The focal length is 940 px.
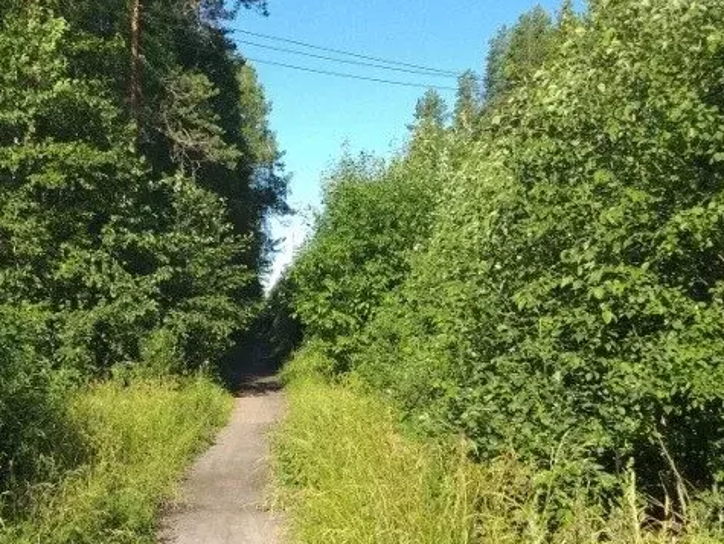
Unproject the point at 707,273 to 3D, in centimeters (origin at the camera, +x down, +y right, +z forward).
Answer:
(3, 217, 631)

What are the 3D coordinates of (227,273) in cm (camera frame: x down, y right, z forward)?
(5, -325, 2249)

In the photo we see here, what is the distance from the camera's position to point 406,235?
1980 cm

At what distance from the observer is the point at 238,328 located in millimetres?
21890

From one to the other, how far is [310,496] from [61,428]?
3152 mm

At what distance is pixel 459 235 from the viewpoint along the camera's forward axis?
902 cm

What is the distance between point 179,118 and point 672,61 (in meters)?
20.8

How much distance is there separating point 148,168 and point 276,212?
31.2 metres

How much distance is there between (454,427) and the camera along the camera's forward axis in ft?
24.5

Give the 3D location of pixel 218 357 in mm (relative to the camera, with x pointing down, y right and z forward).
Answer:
(2115, -3558, 22953)

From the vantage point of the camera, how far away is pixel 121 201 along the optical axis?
60.6 feet

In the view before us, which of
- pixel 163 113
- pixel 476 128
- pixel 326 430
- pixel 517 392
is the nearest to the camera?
pixel 517 392

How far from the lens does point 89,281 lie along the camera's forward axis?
17404mm

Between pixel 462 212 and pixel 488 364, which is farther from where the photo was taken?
pixel 462 212

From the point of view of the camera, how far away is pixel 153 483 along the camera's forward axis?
9685mm

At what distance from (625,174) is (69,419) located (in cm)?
708

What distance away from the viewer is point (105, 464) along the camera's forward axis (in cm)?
941

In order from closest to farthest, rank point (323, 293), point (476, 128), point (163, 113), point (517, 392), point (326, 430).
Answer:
point (517, 392), point (476, 128), point (326, 430), point (323, 293), point (163, 113)

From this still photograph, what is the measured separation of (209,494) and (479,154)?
4.67 meters

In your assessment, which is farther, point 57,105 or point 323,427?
point 57,105

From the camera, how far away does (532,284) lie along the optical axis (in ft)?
22.3

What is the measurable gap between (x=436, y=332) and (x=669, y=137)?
5.37 meters
